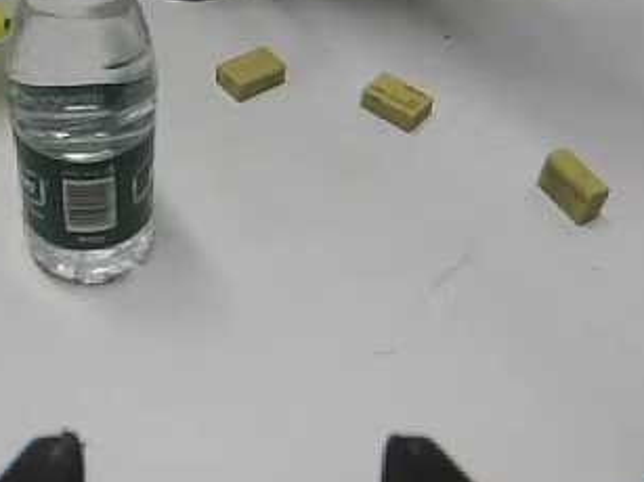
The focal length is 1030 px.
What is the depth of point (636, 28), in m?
0.597
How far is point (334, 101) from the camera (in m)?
0.543
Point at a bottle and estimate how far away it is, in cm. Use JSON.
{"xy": [82, 55], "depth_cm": 36.1}
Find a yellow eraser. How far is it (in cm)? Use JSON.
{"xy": [571, 185], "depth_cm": 48.4}
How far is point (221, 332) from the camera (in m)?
0.435
